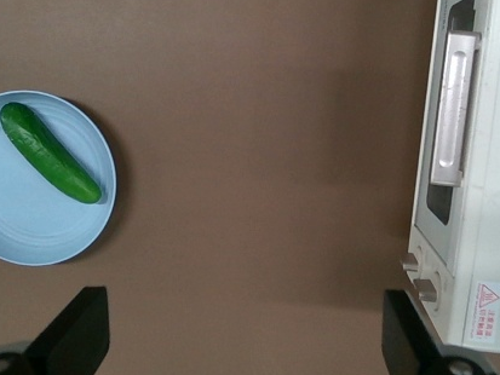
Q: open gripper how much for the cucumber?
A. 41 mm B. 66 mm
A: A. 41 mm
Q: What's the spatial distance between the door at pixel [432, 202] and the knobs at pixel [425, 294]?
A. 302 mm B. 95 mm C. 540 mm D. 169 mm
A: B. 95 mm
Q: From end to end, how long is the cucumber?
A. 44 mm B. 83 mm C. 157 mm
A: C. 157 mm
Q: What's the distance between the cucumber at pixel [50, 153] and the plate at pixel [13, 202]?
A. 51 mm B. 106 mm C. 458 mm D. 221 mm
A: B. 106 mm
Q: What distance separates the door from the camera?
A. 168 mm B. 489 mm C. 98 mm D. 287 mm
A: B. 489 mm
